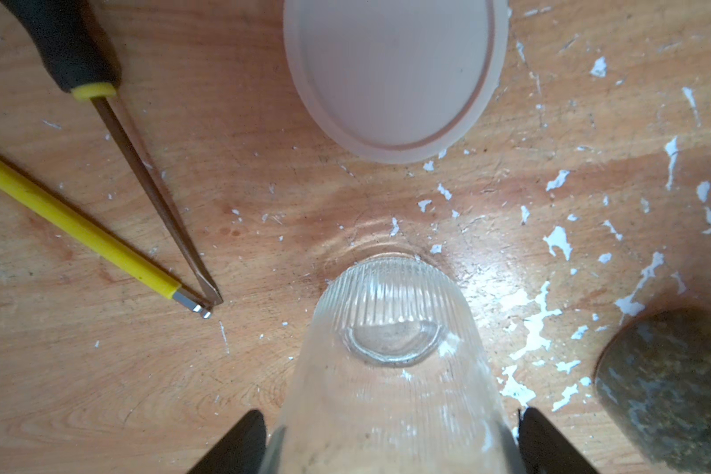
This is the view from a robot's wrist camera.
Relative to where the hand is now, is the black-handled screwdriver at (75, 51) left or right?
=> Left
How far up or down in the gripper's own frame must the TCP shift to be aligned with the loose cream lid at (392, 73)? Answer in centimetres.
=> 9.5 cm up
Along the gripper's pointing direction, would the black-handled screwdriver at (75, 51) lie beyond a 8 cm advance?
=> No
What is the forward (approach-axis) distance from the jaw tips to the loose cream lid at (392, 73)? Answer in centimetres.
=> 6.8 cm
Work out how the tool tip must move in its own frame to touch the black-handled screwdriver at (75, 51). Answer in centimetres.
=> 11.5 cm to the left; 10.2 cm up; 6.6 cm forward
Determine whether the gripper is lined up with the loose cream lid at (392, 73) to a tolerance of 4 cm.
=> No
